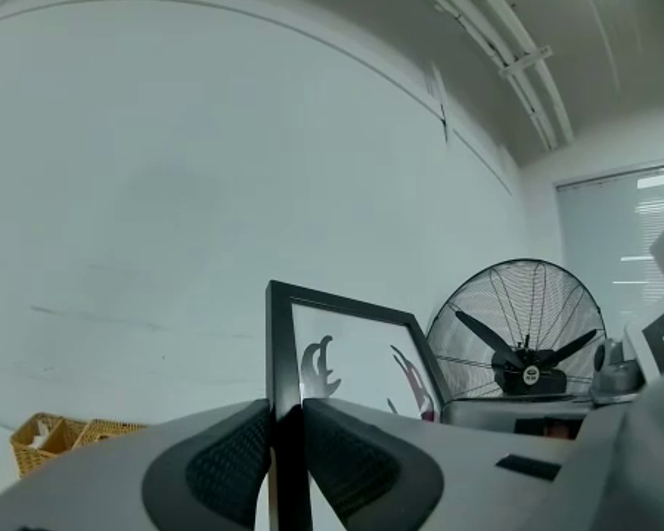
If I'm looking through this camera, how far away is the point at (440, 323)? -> 75.5 cm
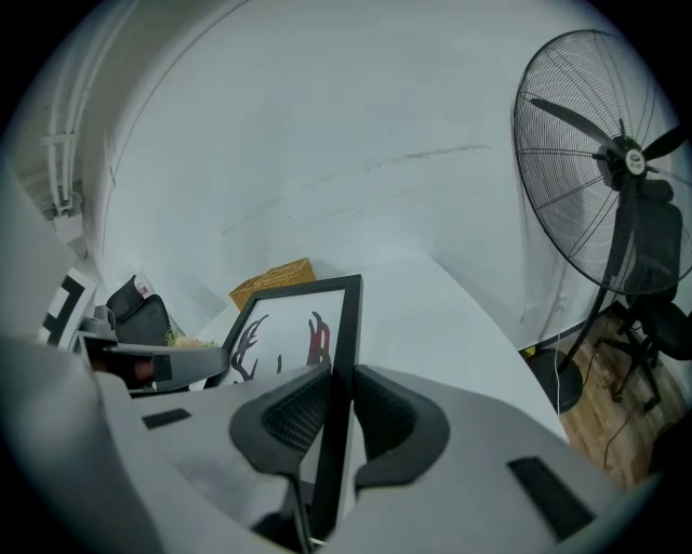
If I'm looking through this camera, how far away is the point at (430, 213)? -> 44.1 cm
